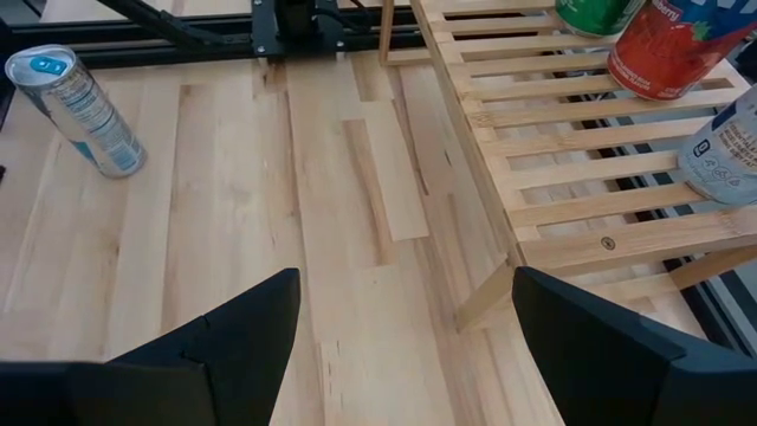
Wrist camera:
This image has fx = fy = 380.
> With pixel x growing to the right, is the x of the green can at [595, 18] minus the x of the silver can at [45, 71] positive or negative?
positive
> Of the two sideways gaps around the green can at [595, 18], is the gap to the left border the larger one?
yes
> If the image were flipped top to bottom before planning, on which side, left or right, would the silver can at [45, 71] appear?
left
